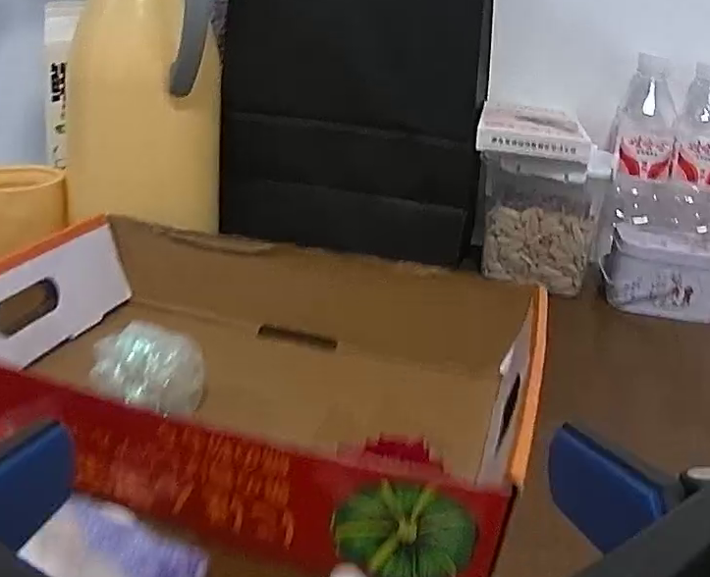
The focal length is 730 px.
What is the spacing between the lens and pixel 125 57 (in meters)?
0.548

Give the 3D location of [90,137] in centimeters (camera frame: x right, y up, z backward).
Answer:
(-22.1, 12.6, -57.6)

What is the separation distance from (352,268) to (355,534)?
237 millimetres

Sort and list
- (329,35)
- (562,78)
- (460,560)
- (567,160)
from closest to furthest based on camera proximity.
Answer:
(460,560) → (567,160) → (329,35) → (562,78)

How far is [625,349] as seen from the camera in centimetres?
55.4

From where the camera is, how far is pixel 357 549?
0.946 ft

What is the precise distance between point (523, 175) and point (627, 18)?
0.716 feet

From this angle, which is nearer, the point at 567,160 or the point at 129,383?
the point at 129,383

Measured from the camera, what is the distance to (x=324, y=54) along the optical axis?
2.158 ft

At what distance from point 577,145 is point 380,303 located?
0.227 metres

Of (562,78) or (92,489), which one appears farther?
(562,78)

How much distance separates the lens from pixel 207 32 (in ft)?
1.886

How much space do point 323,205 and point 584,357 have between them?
0.959ft

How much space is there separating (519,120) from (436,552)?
18.30 inches

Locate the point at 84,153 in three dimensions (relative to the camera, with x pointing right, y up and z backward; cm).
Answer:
(-22.9, 11.4, -58.3)

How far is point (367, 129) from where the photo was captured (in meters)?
0.664

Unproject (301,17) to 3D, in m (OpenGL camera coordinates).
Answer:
(-0.048, 0.255, -0.654)

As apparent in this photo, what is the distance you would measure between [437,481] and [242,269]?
0.947 feet

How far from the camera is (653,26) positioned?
663mm

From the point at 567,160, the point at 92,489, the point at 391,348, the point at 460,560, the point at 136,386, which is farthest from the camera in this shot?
the point at 567,160

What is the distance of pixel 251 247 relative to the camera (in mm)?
509

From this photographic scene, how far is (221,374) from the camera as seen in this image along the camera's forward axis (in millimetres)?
470

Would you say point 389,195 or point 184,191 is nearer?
point 184,191
